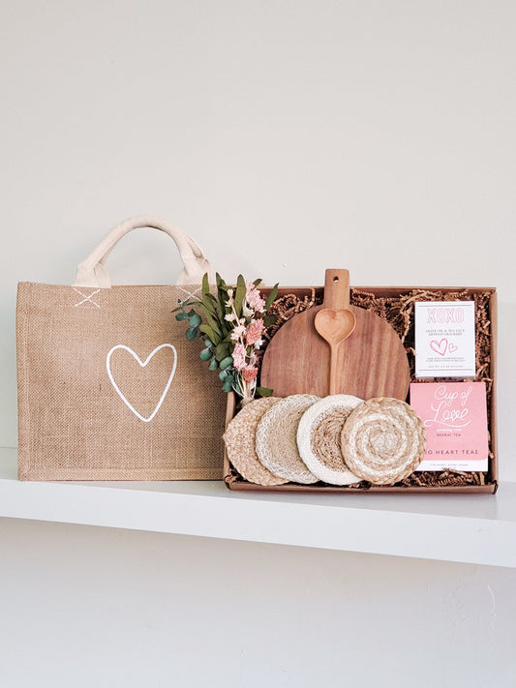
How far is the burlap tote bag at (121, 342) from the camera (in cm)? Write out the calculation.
Opposite edges: (132, 218), (132, 481)
Physical size ≈ 32.6 cm
Size in pixels = 481 - 218 = 263 px
Focal length ≈ 680 px
Distance from the camera = focal length · physical size / size in pixels = 680 · 32.6 / 263 = 84.3 cm
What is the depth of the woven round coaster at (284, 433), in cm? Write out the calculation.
Opposite edges: (297, 394), (296, 483)
Physical size ≈ 9.7 cm
Size in pixels = √((297 - 296)² + (483 - 394)²) = 89 px
Distance from the camera = focal length · physical size / size in pixels = 680 · 9.7 / 89 = 74.1 cm
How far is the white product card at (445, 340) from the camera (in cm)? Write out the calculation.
Opposite edges: (445, 301), (445, 378)
Physical size ≈ 8.7 cm
Size in pixels = 378 - 301 = 77 px
Distance from the camera = focal length · physical size / size in pixels = 680 · 8.7 / 77 = 76.8 cm
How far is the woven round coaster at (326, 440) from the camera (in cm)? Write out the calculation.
Opposite edges: (329, 395), (330, 484)
Physical size ≈ 9.5 cm
Size in pixels = √((330 - 329)² + (484 - 395)²) = 89 px
Distance from the camera = focal length · physical size / size in pixels = 680 · 9.5 / 89 = 72.6 cm
